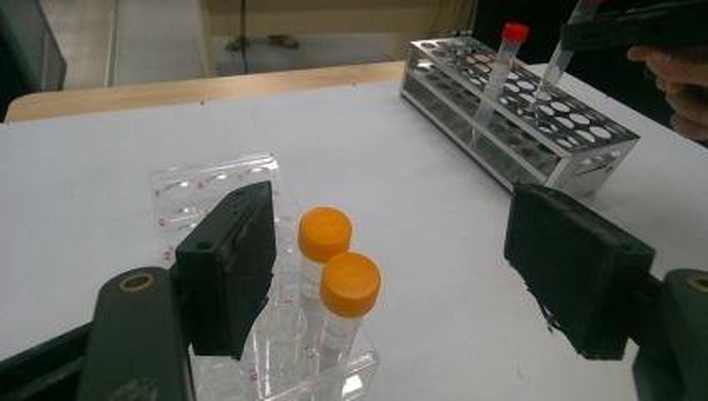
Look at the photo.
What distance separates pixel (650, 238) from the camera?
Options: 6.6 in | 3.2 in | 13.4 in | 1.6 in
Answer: 13.4 in
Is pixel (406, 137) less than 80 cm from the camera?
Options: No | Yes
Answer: Yes
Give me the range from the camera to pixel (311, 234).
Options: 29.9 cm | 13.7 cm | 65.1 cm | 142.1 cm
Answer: 13.7 cm
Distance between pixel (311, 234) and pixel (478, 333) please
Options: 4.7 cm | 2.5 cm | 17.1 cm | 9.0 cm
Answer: 17.1 cm
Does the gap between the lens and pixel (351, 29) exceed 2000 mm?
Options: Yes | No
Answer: No
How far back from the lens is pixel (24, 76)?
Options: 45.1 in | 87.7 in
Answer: 45.1 in
